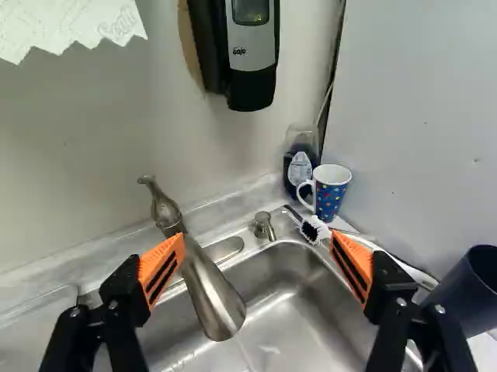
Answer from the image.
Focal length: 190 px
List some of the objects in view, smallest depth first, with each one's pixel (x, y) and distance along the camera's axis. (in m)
- metal faucet: [220, 309]; 0.198 m
- black gray soap dispenser: [237, 41]; 0.256 m
- blue polka dot mug: [329, 183]; 0.420 m
- dish brush: [315, 231]; 0.445 m
- dish soap bottle: [300, 155]; 0.464 m
- metal faucet: [263, 227]; 0.492 m
- stainless steel sink: [302, 316]; 0.515 m

